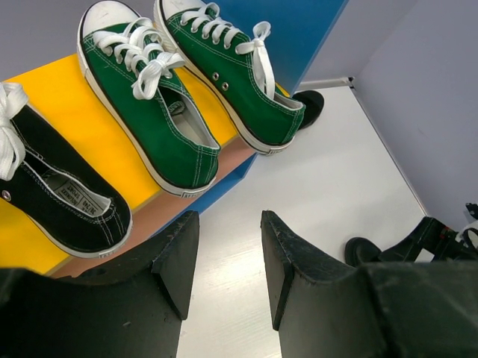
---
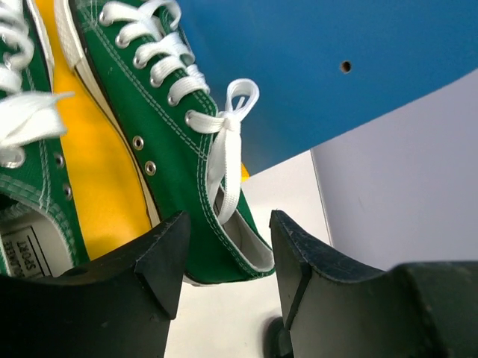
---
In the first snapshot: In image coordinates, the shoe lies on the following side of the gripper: left.
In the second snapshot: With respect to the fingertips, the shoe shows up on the left side of the frame.
